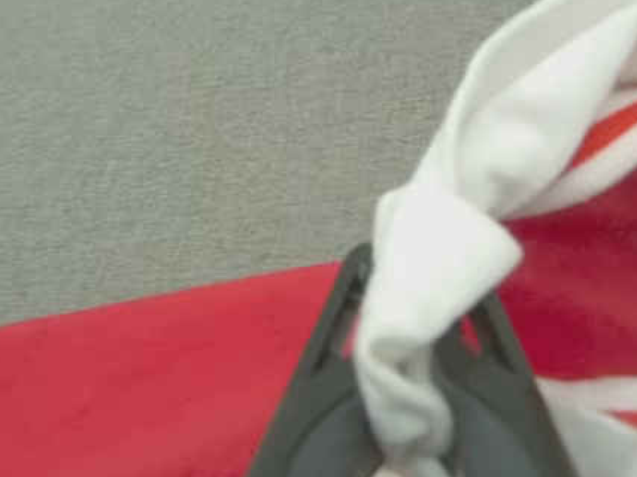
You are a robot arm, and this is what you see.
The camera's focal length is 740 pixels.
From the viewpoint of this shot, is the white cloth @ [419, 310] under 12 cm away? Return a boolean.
true
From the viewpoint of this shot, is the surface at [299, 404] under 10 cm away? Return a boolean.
true
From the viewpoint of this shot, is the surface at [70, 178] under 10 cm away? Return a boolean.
false
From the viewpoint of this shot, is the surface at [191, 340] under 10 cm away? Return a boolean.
false
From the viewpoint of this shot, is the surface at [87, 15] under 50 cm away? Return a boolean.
true
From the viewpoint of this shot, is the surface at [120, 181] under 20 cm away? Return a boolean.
false
